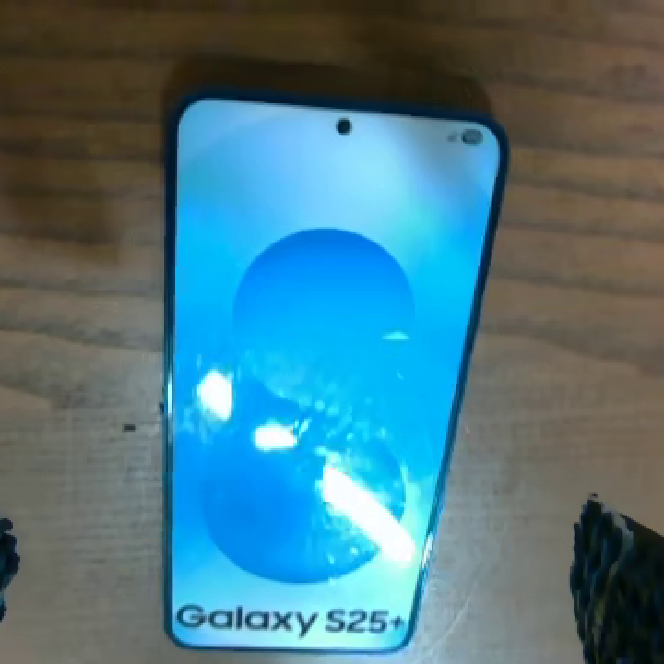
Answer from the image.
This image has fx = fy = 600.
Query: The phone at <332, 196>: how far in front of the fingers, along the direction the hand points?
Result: roughly 0.061 metres
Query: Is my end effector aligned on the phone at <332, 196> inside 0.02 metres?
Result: no
